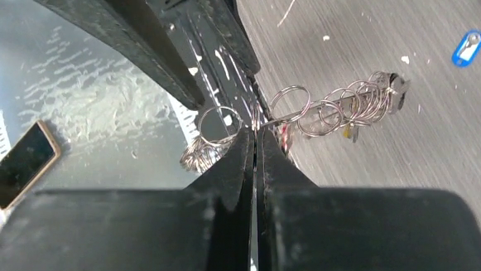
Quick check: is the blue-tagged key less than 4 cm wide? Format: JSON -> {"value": true}
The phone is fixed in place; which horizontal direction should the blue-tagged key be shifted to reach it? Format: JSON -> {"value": "left"}
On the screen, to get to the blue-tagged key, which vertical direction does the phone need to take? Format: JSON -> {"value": "up"}
